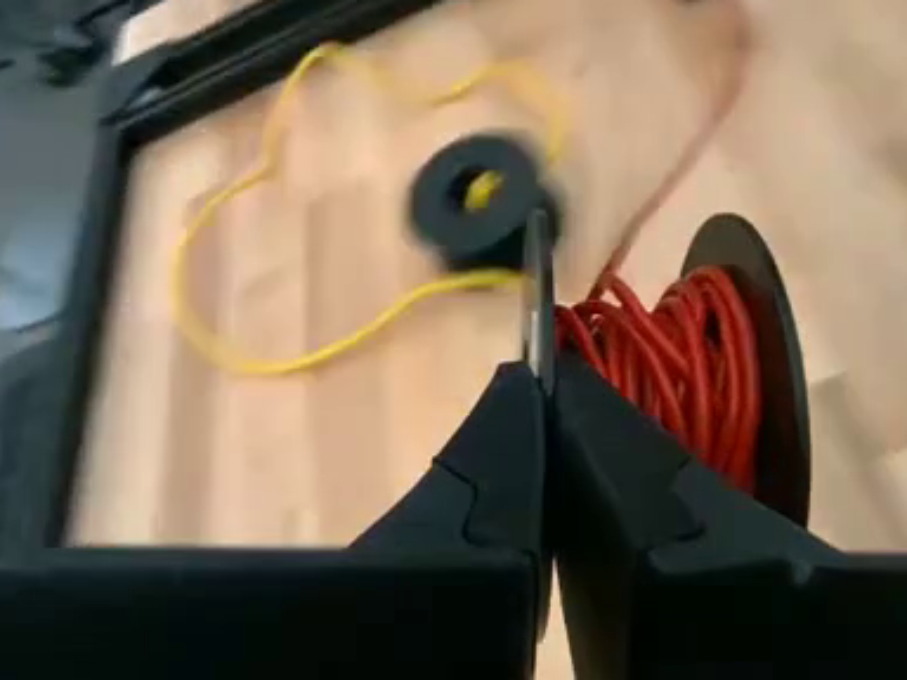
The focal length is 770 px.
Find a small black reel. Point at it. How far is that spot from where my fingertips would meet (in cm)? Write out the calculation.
Where the fingertips would meet: at (547, 396), depth ≈ 11.0 cm
Small black reel: at (478, 185), depth ≈ 35.5 cm
Forward = object depth - fingertip depth = 35.5 - 11.0 = 24.5 cm
Right of the fingertips ≈ -0.9 cm
Down from the fingertips ≈ -5.5 cm
Straight-line distance = sqrt(forward^2 + right^2 + down^2) = sqrt(24.5^2 + (-0.9)^2 + (-5.5)^2) = 25.1 cm
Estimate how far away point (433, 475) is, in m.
0.07
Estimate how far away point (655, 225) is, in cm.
34.0
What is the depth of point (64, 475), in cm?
39.2
